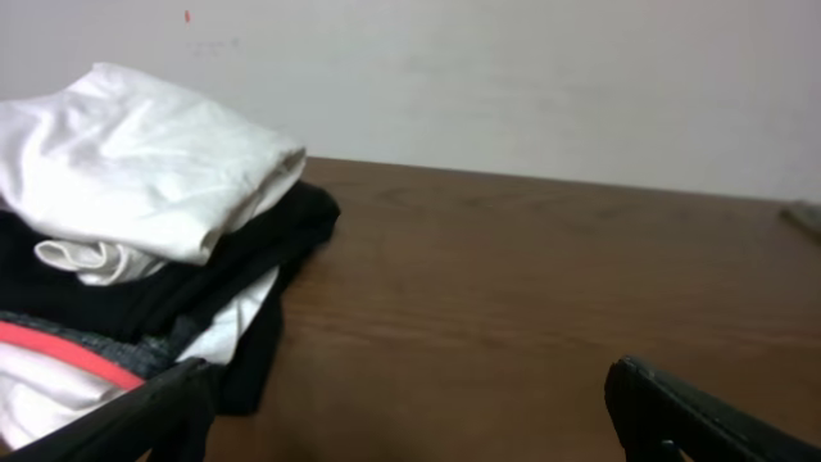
- How far left or right should I steer the arm to line up with the dark cloth @ x=130, y=309?
(A) left: 14.9 cm
(B) right: 14.9 cm
- (A) left: 14.9 cm
- How far is the dark cloth @ x=130, y=309 in front of your fingers, counting only the gripper's forward direction?
(A) 10.6 cm
(B) 5.1 cm
- (A) 10.6 cm
